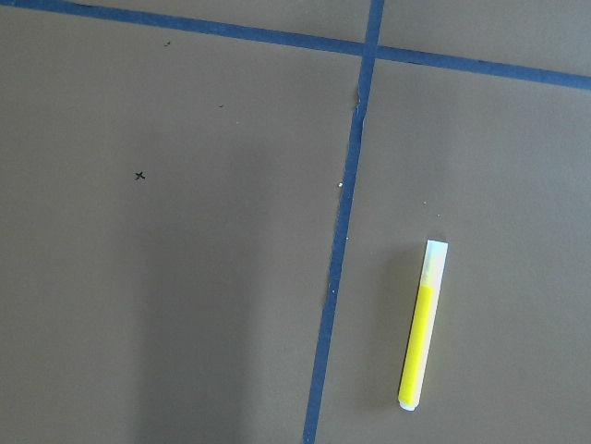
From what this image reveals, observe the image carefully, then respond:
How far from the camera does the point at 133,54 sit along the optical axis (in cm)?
34.1

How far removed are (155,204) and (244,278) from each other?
9.3 centimetres

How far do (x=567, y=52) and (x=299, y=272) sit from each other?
273 millimetres

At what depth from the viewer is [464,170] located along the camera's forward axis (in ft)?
1.108

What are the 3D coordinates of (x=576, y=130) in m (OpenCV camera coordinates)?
(0.221, -0.071, 0.336)

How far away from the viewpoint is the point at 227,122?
1.117 ft

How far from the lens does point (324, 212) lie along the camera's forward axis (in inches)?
13.41

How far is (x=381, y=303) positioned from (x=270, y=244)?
3.98 inches

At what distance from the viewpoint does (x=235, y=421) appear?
1.135ft

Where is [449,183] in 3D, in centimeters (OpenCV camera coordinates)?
(12.1, -2.9, 33.8)

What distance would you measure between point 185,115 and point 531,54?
27.8 centimetres

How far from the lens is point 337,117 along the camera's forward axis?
0.339 metres

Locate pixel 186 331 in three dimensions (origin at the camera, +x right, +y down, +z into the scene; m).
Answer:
(-0.089, 0.090, 0.345)

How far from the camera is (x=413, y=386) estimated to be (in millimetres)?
335

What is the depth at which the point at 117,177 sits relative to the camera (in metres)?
0.343

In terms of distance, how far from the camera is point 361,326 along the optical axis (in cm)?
34.2

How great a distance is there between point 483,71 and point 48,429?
1.491 feet

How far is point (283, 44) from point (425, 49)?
4.42 inches
